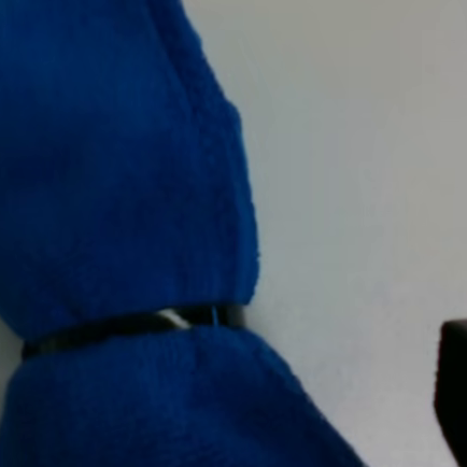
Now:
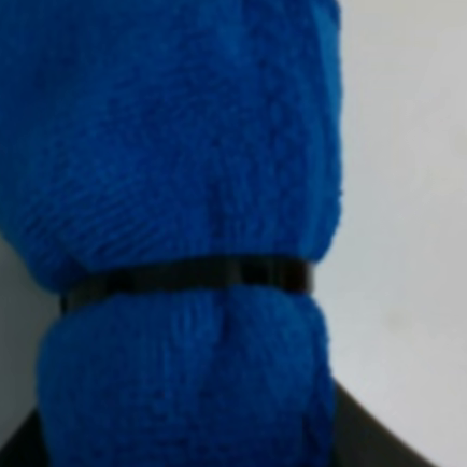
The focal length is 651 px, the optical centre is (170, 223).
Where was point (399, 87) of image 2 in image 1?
out of view
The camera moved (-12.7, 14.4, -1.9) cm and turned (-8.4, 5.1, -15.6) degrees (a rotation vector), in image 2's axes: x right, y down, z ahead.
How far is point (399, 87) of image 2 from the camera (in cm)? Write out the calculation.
Same point in image 1: out of view, so can't triangulate
Depth: about 17.8 cm
